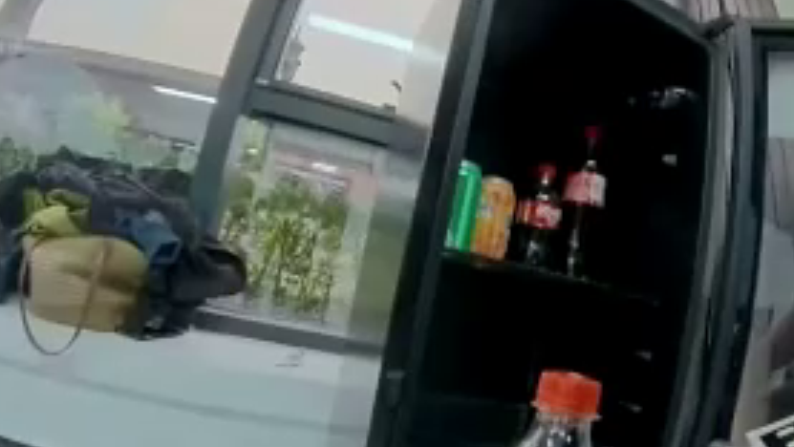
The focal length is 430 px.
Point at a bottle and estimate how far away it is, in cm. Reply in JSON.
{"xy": [537, 216], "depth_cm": 56.2}
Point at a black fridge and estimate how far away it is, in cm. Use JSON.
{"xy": [766, 236], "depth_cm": 44.6}
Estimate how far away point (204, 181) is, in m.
1.024
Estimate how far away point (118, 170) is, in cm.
97.0
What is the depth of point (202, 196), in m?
1.023
